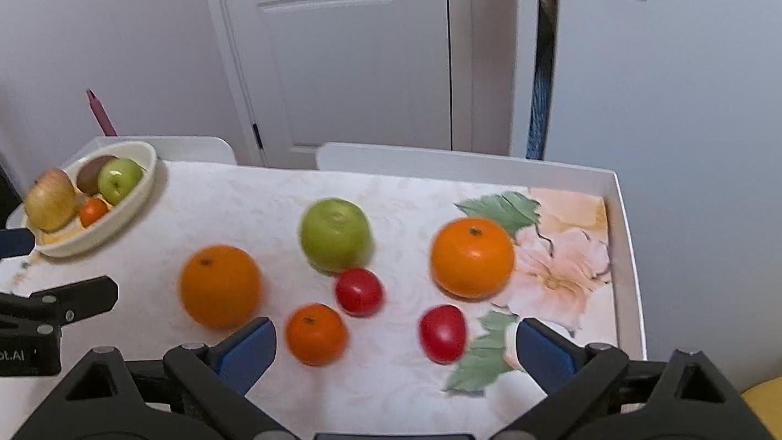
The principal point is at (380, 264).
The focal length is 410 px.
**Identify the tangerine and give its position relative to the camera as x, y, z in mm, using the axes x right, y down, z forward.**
[-46, 64, 233]

